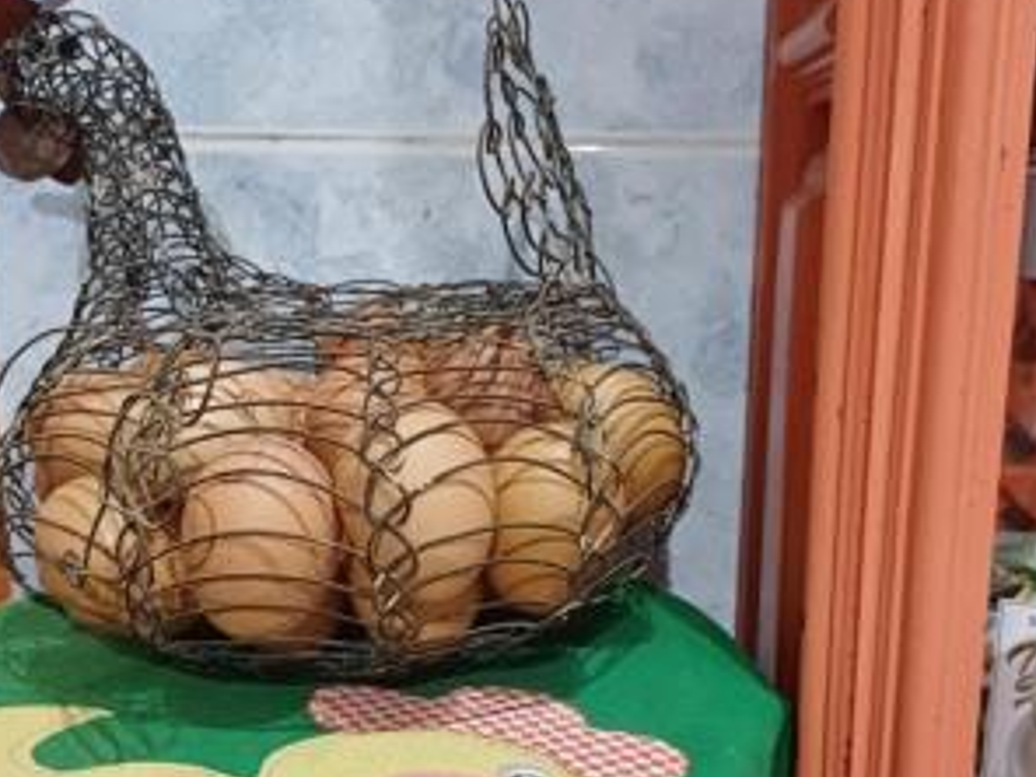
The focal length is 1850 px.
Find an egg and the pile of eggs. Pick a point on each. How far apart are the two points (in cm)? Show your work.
Egg: pixel (421, 502), depth ~ 51.4 cm
Pile of eggs: pixel (348, 488), depth ~ 52.0 cm
Offset in the image plane ~ 2.1 cm
Depth offset = 52.0 - 51.4 = 0.6 cm
Distance = sqrt(offset in the image plane**2 + depth offset**2) = sqrt(2.1**2 + 0.6**2) = 2.2 cm
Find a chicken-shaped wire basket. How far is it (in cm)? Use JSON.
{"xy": [313, 397], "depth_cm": 54.4}
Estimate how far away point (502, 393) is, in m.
0.558
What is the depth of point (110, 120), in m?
0.655
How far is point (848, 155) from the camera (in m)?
0.500
